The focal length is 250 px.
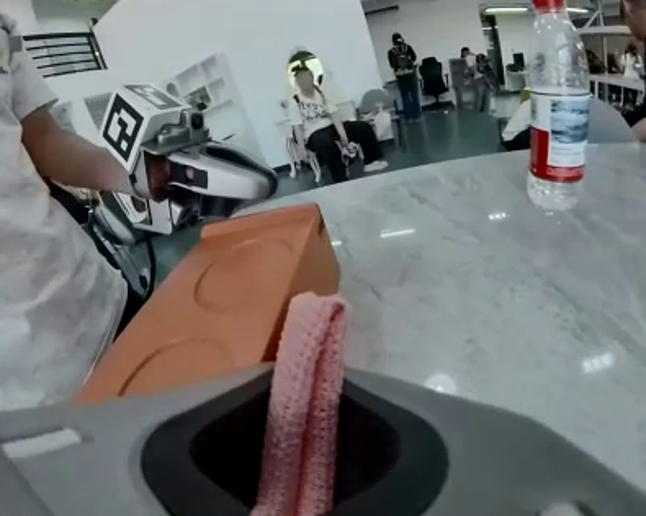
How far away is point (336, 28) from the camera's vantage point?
2.345 m

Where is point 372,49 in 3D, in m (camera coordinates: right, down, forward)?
(0.651, -2.561, 2.465)

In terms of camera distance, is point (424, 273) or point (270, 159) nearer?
point (424, 273)

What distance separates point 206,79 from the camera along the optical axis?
2717mm

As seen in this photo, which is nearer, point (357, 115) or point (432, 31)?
point (357, 115)

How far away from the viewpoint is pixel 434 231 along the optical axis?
265 mm

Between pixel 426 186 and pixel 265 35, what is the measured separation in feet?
11.561

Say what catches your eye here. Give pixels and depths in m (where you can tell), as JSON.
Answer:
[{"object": "cloth", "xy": [296, 418]}, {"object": "box", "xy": [216, 306], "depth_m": 0.153}]

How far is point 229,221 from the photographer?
0.236 meters

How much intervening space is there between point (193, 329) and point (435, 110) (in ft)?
19.834

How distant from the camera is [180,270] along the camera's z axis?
0.208 metres

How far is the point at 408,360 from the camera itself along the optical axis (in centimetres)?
16.2

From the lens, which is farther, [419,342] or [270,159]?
[270,159]

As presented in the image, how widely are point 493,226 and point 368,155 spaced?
8.269 feet

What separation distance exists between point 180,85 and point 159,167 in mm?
3948

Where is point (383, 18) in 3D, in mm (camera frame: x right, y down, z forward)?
(1274, -4632, 3568)

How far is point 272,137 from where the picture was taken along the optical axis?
3.233 m

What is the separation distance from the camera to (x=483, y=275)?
197 millimetres
